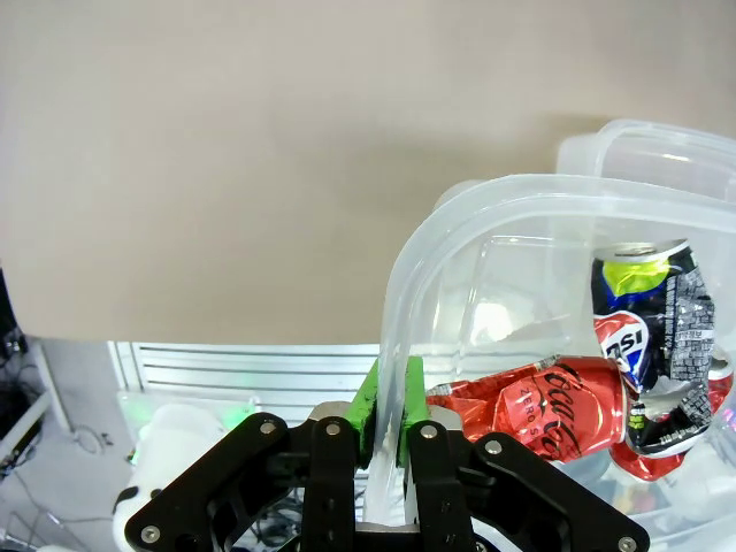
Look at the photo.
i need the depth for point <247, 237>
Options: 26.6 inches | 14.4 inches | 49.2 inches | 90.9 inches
14.4 inches
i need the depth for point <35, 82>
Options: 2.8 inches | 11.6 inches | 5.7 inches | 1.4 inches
11.6 inches
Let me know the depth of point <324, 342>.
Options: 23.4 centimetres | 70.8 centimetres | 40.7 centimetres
40.7 centimetres
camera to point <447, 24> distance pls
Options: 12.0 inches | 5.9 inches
12.0 inches
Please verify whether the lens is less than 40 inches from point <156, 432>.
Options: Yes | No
Yes
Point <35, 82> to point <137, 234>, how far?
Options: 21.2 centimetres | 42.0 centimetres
21.2 centimetres
